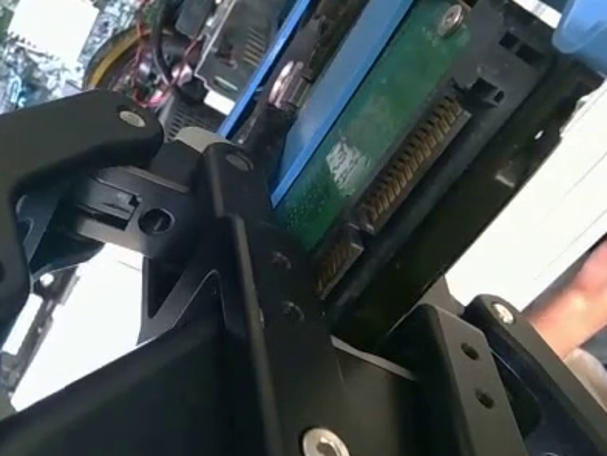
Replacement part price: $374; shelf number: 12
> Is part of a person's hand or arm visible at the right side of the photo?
Yes, some bare skin can be seen at the right edge.
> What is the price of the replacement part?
$374
> The point at (107, 401) or the point at (465, 398), which one's closer?
the point at (107, 401)
> Which one is farther, camera-wise: the point at (138, 181) or the point at (266, 360)?
the point at (138, 181)
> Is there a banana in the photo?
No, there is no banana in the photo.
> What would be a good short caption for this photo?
Black gripper over computer hardware
> Am I right that the point seen at (388, 129) is closer to the camera than the point at (37, 17), or not? Yes or no?
yes
